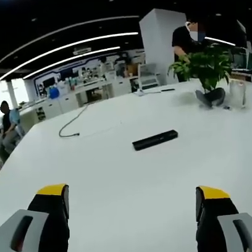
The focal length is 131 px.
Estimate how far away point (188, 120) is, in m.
0.500
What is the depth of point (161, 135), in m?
0.427
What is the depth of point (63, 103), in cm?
234.0
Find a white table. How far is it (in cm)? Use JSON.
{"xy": [115, 173], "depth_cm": 32.0}
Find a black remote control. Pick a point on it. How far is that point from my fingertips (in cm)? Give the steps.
Where the fingertips would meet: pixel (131, 172), depth ≈ 12.4 cm
Black remote control: pixel (155, 139), depth ≈ 41.0 cm
Forward = object depth − fingertip depth = 41.0 − 12.4 = 28.6 cm
Right of the fingertips ≈ 7.0 cm
Down from the fingertips ≈ 0.7 cm
Distance = √(forward² + right² + down²) = √(28.6² + 7.0² + 0.7²) = 29.5 cm
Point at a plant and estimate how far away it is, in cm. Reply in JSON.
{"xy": [204, 68], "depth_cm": 56.3}
